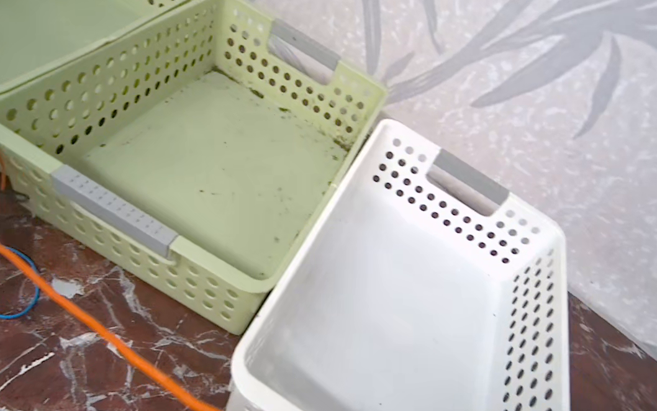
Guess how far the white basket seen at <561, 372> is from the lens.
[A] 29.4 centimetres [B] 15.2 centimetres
A

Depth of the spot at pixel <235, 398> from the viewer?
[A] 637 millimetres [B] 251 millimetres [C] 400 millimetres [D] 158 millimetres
B

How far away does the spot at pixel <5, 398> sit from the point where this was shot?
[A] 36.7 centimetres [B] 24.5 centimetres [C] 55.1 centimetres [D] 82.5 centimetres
B

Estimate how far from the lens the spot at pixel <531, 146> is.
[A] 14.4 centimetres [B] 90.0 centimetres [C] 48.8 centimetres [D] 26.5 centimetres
C

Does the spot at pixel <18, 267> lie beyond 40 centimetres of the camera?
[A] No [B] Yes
A

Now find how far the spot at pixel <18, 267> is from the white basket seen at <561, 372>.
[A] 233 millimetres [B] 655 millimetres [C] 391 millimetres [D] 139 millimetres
C

